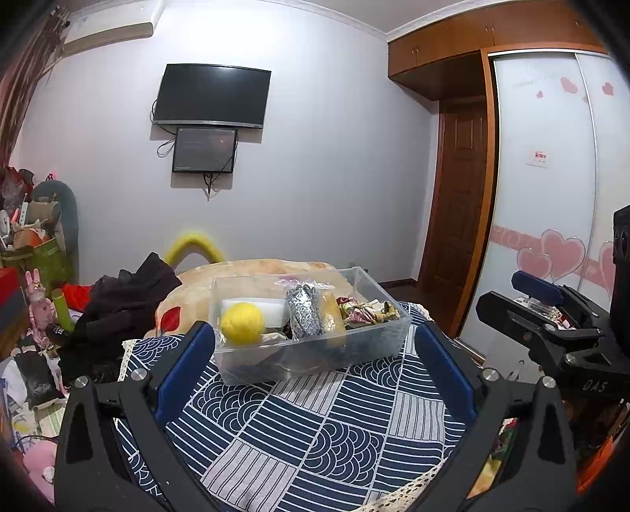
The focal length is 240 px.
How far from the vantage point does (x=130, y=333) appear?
53.6 cm

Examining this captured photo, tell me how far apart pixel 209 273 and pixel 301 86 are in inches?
56.09

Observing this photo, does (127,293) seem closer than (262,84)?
Yes

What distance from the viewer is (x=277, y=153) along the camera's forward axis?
1.503 metres

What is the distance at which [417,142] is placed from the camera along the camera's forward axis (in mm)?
1963

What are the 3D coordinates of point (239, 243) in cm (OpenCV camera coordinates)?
(-51.6, -7.9, 158.2)

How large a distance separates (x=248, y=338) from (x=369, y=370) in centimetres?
16.8

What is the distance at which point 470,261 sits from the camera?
5.809 ft

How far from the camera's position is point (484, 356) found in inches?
43.64

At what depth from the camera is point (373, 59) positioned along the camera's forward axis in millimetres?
1536

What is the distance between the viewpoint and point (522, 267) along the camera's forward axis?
926 millimetres

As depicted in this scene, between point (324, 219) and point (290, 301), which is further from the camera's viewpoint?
point (324, 219)

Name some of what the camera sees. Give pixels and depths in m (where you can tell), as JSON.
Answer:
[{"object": "bag", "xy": [305, 315], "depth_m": 0.252}, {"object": "yellow ball", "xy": [241, 323], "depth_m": 0.225}, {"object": "clear plastic bin", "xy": [315, 355]}, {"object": "white block", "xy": [274, 311], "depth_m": 0.257}]

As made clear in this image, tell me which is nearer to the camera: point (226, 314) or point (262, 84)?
point (226, 314)

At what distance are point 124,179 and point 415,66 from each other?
2.219m

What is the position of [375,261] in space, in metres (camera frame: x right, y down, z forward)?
(0.546, 0.062, 2.149)

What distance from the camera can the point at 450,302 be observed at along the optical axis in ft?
6.437

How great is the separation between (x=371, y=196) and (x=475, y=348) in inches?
54.88
